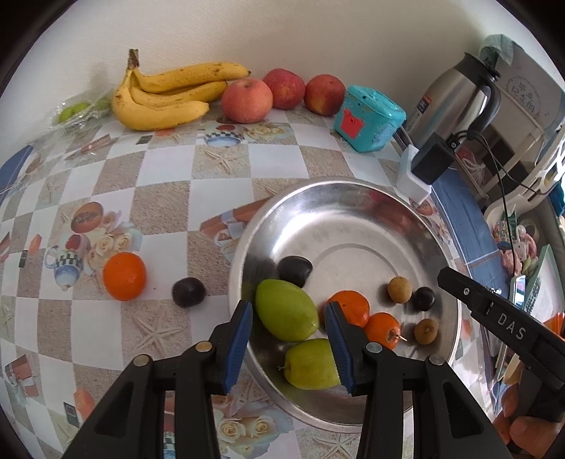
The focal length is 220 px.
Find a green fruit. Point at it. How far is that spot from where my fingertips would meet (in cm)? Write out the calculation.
Where the fingertips would meet: pixel (286, 305), depth: about 13.1 cm
Green fruit: pixel (287, 311), depth: about 14.2 cm
Forward = object depth - fingertip depth = 14.2 - 13.1 = 1.1 cm
Right of the fingertips: about 0.1 cm
Down from the fingertips: about 0.8 cm
Distance = sqrt(forward^2 + right^2 + down^2) = sqrt(1.1^2 + 0.1^2 + 0.8^2) = 1.4 cm
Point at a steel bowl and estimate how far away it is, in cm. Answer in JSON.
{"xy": [360, 236], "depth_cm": 22.2}
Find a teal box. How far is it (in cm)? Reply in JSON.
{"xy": [367, 120], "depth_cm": 24.5}
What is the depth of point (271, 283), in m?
0.157
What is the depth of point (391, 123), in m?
0.243
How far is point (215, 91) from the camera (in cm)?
25.2
